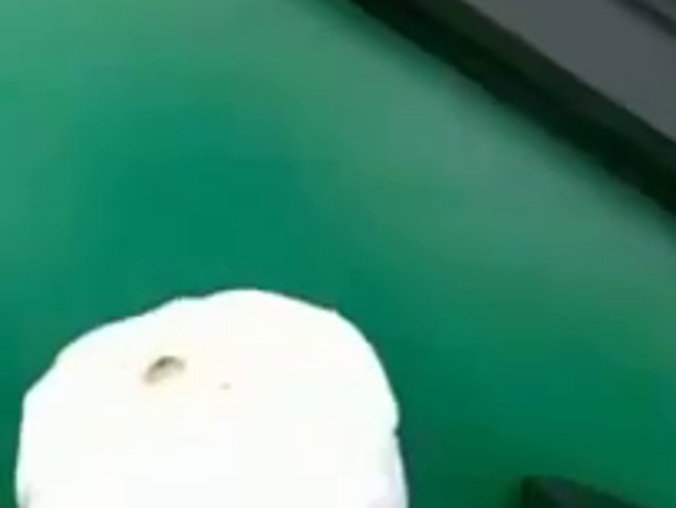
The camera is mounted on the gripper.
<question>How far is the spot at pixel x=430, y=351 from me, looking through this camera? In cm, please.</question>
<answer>Its depth is about 11cm.</answer>
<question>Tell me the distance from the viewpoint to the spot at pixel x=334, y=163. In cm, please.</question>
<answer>Around 10cm.</answer>
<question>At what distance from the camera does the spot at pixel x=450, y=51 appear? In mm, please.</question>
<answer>Roughly 106mm.</answer>
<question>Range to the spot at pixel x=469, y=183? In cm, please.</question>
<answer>I'd estimate 11cm.</answer>
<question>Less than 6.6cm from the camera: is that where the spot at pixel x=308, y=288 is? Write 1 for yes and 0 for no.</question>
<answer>0</answer>
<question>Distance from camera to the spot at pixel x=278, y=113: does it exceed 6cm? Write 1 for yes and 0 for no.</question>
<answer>1</answer>
